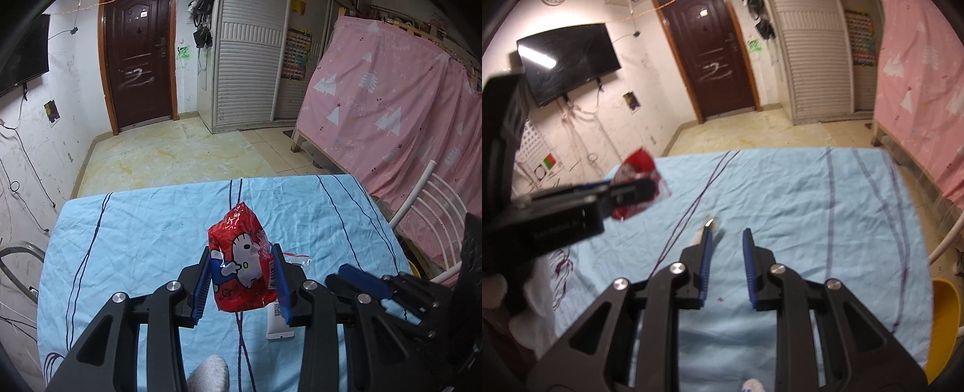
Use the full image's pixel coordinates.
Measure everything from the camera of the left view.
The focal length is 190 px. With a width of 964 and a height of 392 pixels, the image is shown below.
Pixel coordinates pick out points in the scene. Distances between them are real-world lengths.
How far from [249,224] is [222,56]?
1819mm

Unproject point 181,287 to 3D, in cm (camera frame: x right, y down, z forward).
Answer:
(-2.8, 3.8, 7.7)

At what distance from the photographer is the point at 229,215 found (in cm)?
11.5

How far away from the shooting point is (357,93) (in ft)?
3.213

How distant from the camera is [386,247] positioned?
0.227 meters

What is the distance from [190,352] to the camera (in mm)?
130

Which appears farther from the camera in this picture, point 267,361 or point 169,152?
point 169,152

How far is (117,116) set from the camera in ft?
5.682

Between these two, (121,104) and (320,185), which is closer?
(320,185)

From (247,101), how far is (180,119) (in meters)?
0.939

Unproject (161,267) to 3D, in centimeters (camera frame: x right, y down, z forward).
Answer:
(-9.1, 7.0, 18.8)

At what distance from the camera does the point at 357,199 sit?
295 millimetres

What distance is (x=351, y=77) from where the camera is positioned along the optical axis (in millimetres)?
964

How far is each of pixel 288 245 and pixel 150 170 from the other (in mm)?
1517

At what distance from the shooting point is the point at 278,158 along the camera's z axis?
168.3 cm

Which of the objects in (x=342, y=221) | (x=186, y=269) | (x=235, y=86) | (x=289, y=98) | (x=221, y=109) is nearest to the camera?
(x=186, y=269)

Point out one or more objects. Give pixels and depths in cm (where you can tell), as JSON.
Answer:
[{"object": "white tube", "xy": [279, 324]}, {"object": "red snack wrapper", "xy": [241, 266], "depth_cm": 10.1}, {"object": "dark door", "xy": [139, 60]}, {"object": "red strip", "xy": [298, 260]}, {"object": "pink curtain", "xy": [392, 106]}, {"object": "light blue cloth", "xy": [136, 241], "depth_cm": 20.5}]

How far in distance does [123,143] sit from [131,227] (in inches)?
81.00
